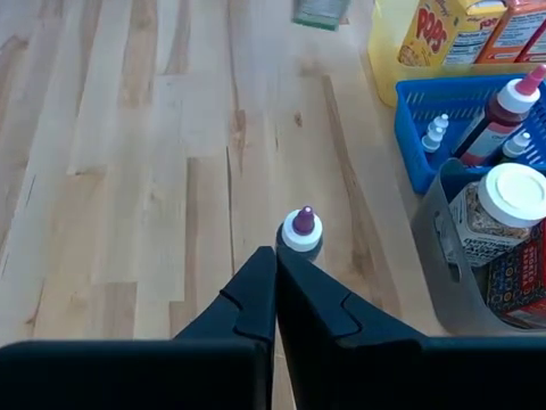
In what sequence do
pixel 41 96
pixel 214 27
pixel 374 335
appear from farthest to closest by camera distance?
pixel 214 27 > pixel 41 96 > pixel 374 335

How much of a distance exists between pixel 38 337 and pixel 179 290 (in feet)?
0.416

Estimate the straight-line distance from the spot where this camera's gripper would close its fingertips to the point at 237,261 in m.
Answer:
0.243

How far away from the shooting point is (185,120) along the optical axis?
0.425m

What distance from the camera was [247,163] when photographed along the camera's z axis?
1.311 feet

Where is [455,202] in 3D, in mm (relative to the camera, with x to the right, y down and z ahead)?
(146, -2, 307)

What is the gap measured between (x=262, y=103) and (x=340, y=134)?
100mm

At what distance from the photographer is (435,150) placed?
38.4cm

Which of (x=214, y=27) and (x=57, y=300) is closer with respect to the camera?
(x=57, y=300)

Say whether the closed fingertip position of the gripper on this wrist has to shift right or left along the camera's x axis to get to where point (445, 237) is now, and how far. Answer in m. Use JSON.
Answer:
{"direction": "right", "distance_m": 0.136}

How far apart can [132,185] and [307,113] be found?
0.214 meters

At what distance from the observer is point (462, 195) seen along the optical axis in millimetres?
300

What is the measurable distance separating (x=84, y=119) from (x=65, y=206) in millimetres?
117

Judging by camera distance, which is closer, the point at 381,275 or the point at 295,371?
the point at 295,371

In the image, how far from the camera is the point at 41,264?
0.335 metres

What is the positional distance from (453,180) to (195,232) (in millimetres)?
240

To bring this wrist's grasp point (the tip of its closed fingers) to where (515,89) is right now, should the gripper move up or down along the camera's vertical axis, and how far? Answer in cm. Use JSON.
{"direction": "up", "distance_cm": 11.6}

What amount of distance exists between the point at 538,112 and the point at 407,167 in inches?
5.57

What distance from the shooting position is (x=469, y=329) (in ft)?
0.969

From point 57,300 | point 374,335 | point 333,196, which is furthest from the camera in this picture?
point 333,196

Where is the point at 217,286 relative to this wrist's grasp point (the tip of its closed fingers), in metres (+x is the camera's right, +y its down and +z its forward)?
(-0.053, 0.056, 0.225)

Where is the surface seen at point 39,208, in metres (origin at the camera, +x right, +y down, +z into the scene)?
(-0.241, 0.004, 0.361)

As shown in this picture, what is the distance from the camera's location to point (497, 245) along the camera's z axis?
0.961 ft

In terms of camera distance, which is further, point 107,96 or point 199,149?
point 107,96

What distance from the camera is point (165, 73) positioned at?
0.459 m

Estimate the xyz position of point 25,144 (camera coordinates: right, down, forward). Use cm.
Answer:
(-28.3, -7.0, 39.9)

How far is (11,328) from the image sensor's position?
1.004 feet
